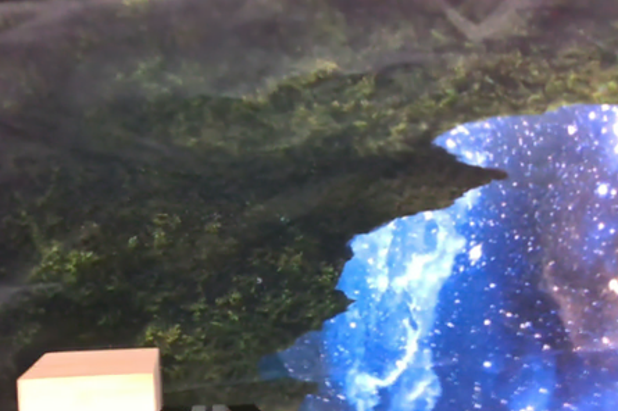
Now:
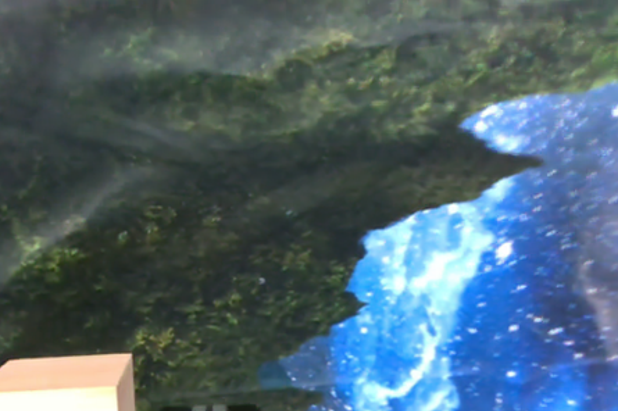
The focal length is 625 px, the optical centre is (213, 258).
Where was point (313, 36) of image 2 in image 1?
[302, 65]
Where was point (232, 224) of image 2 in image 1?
[231, 229]
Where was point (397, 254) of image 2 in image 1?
[380, 256]
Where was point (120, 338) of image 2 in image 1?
[131, 334]
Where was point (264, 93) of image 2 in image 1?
[259, 114]
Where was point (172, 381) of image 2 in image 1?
[180, 373]
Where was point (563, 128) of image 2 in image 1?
[522, 146]
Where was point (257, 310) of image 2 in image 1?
[256, 307]
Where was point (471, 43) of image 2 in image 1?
[441, 71]
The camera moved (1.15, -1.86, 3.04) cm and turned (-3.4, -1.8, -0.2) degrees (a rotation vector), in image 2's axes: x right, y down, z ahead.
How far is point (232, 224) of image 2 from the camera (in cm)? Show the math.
Match in image 1: (231, 229)
Lens distortion: small
Corrected for the turn = (231, 229) rotated by (3.4, 1.8, 0.2) degrees = (251, 192)
Disparity in y = 192 - 224 = -32 px
Pixels from centre = 192 - 258 = -66 px
Depth = (focal length * move down - pixels from centre * move ahead) / disparity = (625 * (-1.86) - (-66) * 3.04) / (-32) = (-1162.5 - (-200.64)) / (-32) = -961.86 / (-32) = 30.1 cm
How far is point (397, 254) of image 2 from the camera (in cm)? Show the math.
Match in image 1: (380, 256)
Lens distortion: small
Corrected for the turn = (380, 256) rotated by (3.4, 1.8, 0.2) degrees = (402, 219)
Disparity in y = 219 - 254 = -35 px
Pixels from centre = 219 - 258 = -39 px
Depth = (focal length * move down - pixels from centre * move ahead) / disparity = (625 * (-1.86) - (-39) * 3.04) / (-35) = (-1162.5 - (-118.56)) / (-35) = -1043.94 / (-35) = 29.8 cm
